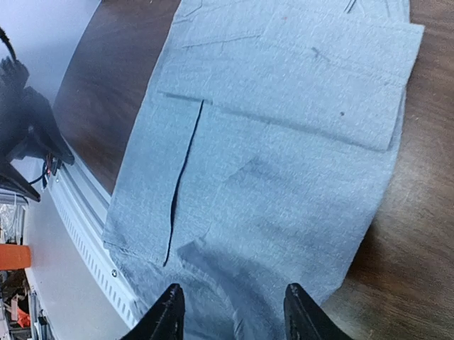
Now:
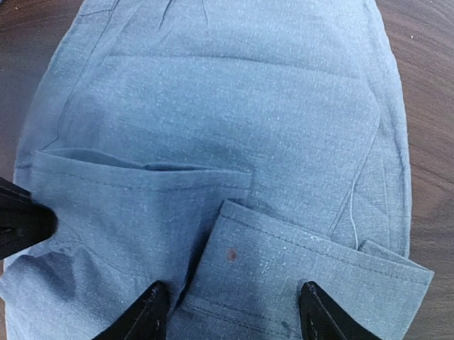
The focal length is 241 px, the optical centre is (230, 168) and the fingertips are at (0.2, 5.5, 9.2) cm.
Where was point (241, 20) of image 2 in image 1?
out of view
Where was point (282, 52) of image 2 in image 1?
out of view
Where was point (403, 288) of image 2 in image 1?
[400, 35]
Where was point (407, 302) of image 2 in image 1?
[405, 44]
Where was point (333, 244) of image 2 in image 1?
[345, 13]
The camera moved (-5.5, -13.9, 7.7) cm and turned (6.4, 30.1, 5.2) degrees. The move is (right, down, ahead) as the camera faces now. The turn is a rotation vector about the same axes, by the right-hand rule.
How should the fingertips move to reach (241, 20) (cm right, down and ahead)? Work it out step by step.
Same point in image 1: out of view, so can't triangulate
Estimated depth ≈ 12.4 cm
Right of the camera ≈ 0.6 cm
Down from the camera ≈ -8.7 cm
From the fingertips = (right, down, depth) - fingertips = (0.6, -8.7, 12.4) - (0.2, 5.5, 9.2) = (0.4, -14.2, 3.2) cm
If I closed now, would that point be between the fingertips? no
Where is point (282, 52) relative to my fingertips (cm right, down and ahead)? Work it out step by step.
Same point in image 1: out of view, so can't triangulate
Estimated depth ≈ 11.8 cm
Right of the camera ≈ 2.8 cm
Down from the camera ≈ -6.3 cm
From the fingertips = (right, down, depth) - fingertips = (2.8, -6.3, 11.8) - (0.2, 5.5, 9.2) = (2.6, -11.8, 2.6) cm
If I closed now, would that point be between the fingertips? no
